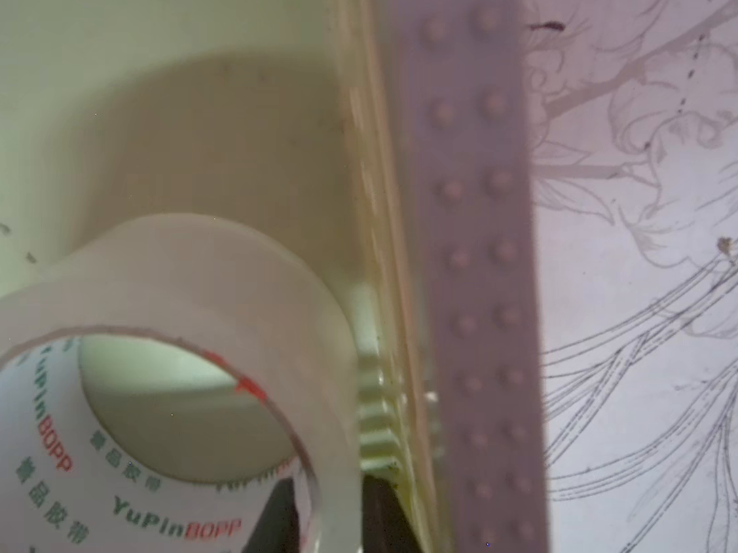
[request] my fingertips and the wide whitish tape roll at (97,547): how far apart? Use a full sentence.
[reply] The gap between the jaw tips and the wide whitish tape roll at (97,547) is about 0.075 meters.
